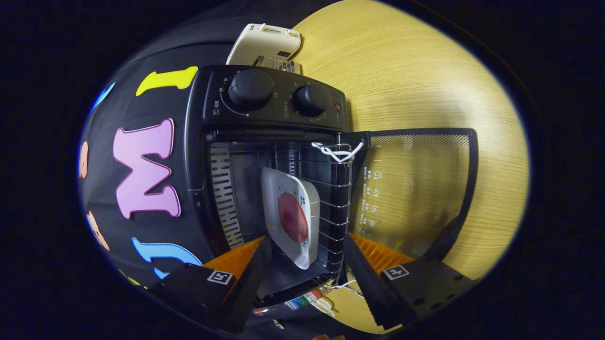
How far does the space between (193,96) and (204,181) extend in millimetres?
90

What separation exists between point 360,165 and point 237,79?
7.51 inches

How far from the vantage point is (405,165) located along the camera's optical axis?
15.5 centimetres

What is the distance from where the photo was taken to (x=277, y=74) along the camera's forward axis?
0.129m

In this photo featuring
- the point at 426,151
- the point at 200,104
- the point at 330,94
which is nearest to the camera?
the point at 200,104

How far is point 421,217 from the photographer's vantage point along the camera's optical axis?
0.459 ft

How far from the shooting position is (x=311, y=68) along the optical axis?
0.826 feet

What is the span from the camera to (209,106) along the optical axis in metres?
0.097

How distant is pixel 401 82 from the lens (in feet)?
0.440

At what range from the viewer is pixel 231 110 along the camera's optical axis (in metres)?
0.109

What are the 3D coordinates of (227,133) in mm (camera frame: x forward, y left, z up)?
(117, 70, 39)

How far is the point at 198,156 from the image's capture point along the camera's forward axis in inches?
4.08

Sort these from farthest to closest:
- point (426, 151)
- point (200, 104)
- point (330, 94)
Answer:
1. point (330, 94)
2. point (426, 151)
3. point (200, 104)

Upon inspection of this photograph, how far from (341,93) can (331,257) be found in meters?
0.273

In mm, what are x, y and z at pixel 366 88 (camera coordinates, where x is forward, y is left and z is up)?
(177, -88, 142)

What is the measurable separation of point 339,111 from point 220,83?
147 mm

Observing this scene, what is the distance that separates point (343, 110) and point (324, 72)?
13.4cm

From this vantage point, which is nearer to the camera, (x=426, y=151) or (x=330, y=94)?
(x=426, y=151)

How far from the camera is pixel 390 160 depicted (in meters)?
0.170

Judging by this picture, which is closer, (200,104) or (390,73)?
(200,104)

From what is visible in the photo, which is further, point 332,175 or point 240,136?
point 332,175

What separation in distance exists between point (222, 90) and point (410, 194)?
238 mm

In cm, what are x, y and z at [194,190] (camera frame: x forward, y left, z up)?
(10.4, 9.8, -1.8)
